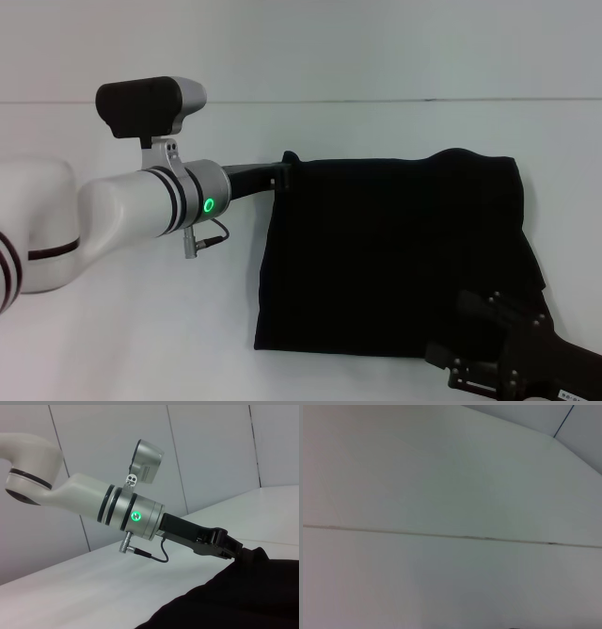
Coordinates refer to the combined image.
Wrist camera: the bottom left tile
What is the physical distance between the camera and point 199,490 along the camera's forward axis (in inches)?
42.32

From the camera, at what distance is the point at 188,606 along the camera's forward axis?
1.263ft

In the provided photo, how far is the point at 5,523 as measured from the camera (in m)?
0.76

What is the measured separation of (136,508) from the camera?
395mm

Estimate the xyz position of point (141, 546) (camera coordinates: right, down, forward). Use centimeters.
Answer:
(-2.8, 7.8, 75.1)

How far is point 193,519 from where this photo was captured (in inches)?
36.61

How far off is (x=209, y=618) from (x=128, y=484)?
8.24 inches

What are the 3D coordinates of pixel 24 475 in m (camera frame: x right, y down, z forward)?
(-0.170, -0.056, 0.382)

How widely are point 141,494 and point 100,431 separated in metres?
0.24

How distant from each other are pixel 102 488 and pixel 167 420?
66.2 centimetres

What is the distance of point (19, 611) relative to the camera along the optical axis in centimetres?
51.6

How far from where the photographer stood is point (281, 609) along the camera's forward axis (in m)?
0.33

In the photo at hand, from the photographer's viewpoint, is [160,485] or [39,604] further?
[160,485]

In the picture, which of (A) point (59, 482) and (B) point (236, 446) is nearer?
(A) point (59, 482)

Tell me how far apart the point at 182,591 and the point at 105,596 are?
139 mm

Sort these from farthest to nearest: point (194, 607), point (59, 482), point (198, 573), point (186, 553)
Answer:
point (59, 482) → point (186, 553) → point (198, 573) → point (194, 607)

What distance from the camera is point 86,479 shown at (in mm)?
395
